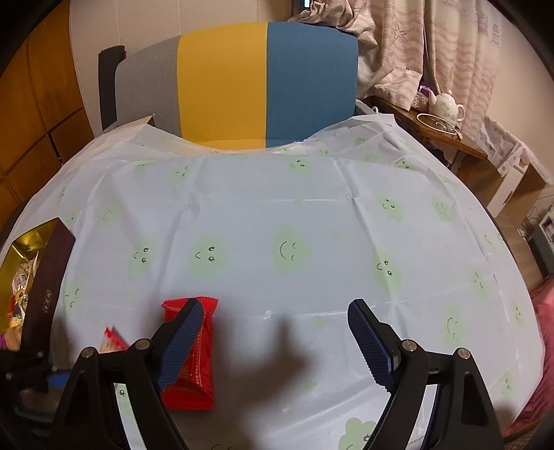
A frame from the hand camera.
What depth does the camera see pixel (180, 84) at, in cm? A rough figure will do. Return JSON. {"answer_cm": 65}
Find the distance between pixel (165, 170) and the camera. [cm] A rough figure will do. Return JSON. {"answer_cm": 35}
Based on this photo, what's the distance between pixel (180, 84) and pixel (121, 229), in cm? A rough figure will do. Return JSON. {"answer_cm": 76}
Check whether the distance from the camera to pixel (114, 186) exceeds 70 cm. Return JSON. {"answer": false}
